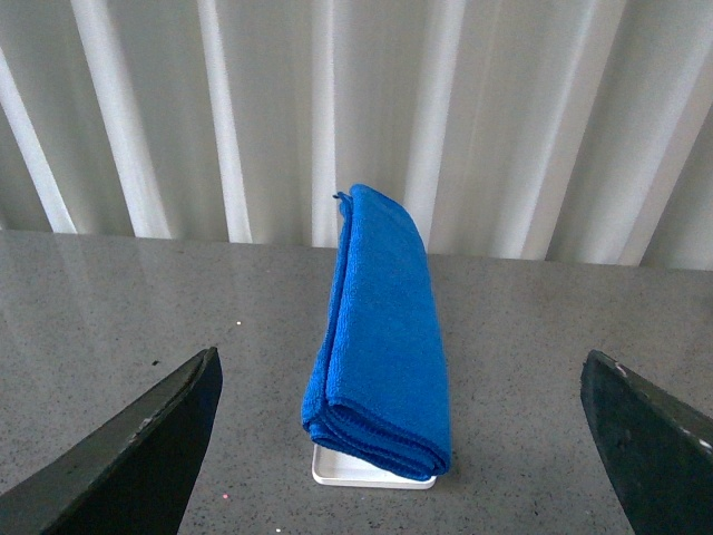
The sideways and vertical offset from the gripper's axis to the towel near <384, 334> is 1.3 centimetres to the right and 13.2 centimetres down.
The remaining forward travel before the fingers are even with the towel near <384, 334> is 18.3 centimetres.
